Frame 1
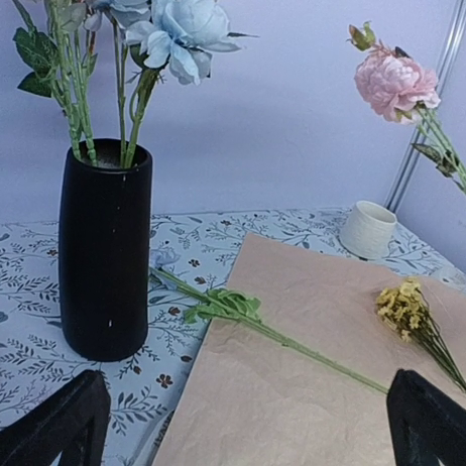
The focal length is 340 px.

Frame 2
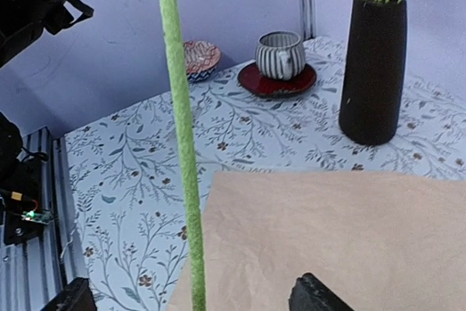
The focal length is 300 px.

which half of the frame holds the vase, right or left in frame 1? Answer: left
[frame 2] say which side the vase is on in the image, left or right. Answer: right
